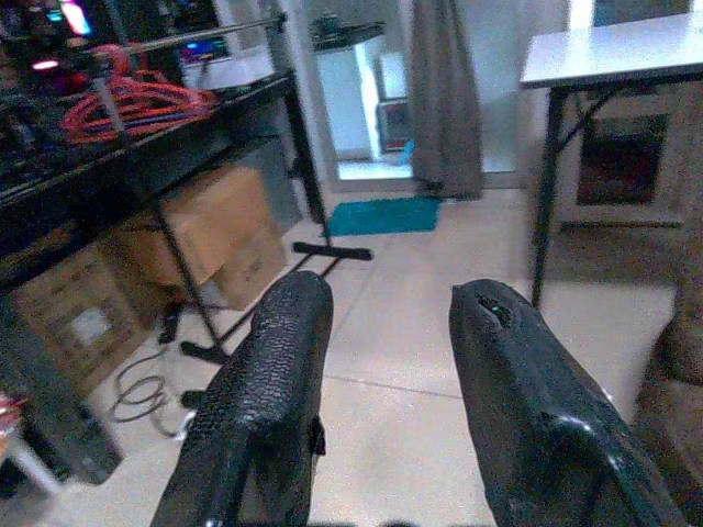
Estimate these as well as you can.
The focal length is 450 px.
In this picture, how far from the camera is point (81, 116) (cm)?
105.7 cm
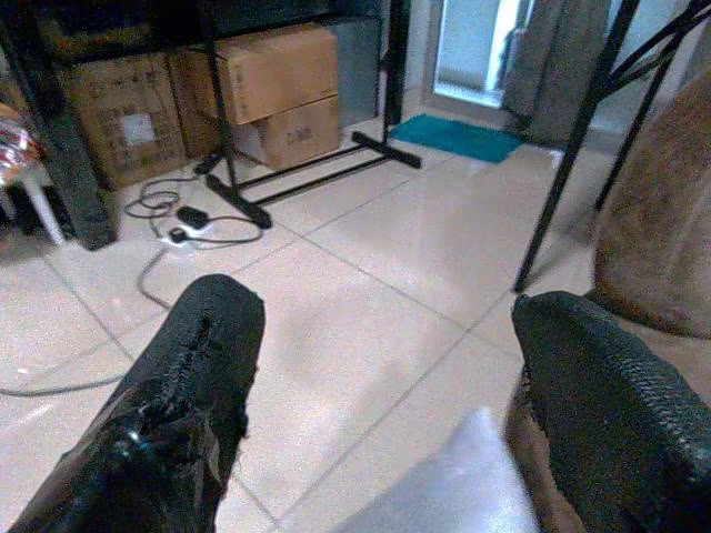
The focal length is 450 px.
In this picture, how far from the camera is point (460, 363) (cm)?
91.8 cm
